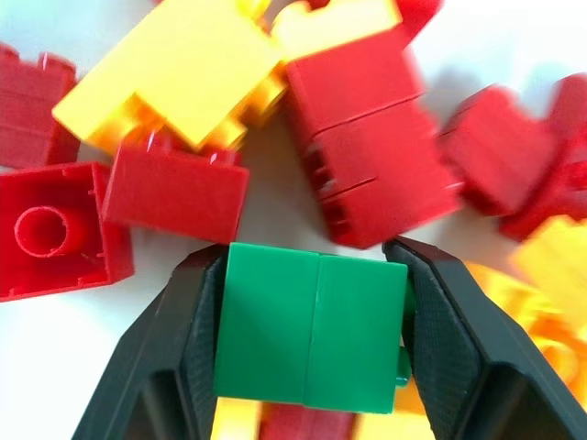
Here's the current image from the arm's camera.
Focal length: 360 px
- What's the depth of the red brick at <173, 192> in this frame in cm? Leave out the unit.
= 8.2
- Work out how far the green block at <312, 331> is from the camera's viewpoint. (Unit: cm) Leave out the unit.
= 7.9
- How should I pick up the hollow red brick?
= Grip it gently by two opposite outer sides so it doesn't slip or tip.
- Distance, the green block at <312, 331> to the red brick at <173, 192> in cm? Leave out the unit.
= 4.4
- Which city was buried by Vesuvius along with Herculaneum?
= Pompeii
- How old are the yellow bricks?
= Can't tell from the photo.
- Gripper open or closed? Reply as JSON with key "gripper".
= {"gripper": "closed"}
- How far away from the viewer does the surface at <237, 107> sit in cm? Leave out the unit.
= 8.5
